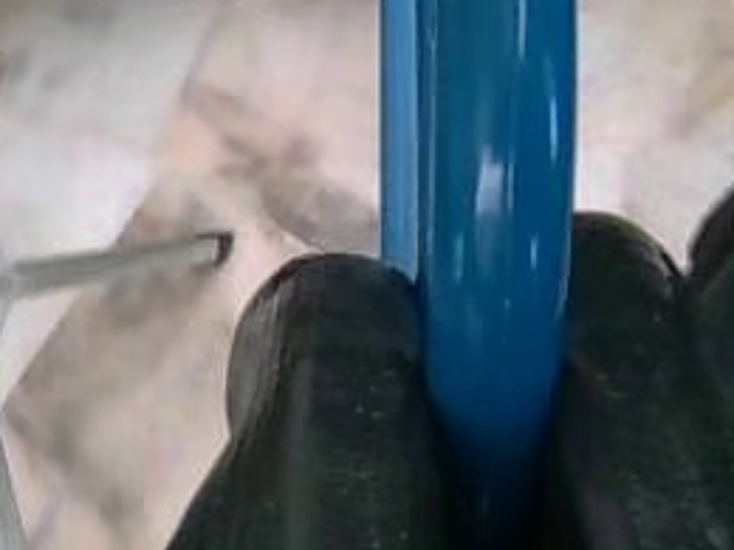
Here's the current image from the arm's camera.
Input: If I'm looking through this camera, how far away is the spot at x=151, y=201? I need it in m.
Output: 1.000 metres
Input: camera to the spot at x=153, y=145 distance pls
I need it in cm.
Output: 103.6 centimetres
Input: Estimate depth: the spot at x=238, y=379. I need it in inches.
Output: 3.2 inches
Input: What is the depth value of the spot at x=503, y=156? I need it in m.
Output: 0.069 metres
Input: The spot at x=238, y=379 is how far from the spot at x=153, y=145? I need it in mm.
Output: 979 millimetres
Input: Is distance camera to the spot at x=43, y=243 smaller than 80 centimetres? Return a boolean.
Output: false
